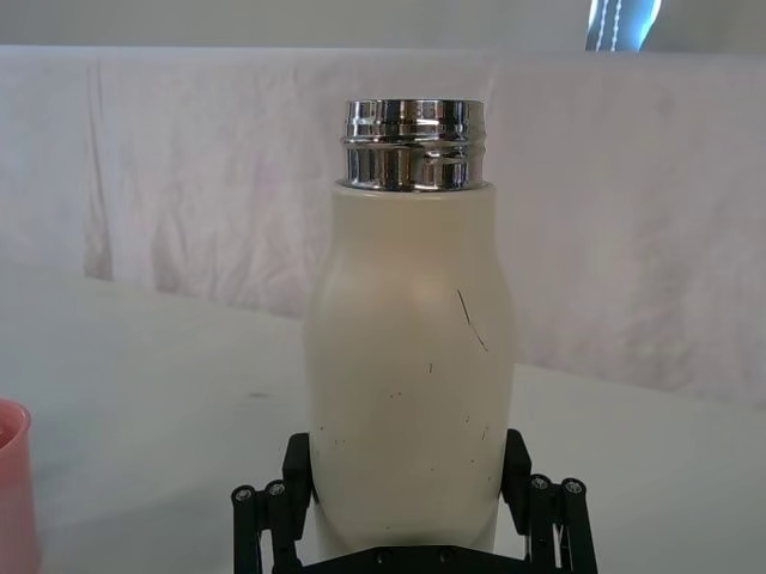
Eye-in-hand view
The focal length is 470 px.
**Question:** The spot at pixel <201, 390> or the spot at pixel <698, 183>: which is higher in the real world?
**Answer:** the spot at pixel <698, 183>

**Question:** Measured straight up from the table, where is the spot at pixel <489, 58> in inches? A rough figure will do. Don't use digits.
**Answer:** twelve inches

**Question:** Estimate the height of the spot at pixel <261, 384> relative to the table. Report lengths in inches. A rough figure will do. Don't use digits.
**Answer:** zero inches

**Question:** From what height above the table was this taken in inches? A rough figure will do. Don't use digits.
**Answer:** nine inches

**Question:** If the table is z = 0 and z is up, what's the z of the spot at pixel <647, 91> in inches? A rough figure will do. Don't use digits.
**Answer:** eleven inches

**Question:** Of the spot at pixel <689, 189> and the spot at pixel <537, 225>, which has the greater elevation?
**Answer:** the spot at pixel <689, 189>

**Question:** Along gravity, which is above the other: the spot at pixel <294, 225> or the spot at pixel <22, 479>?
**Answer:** the spot at pixel <294, 225>

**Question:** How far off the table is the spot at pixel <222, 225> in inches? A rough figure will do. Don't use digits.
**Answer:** four inches

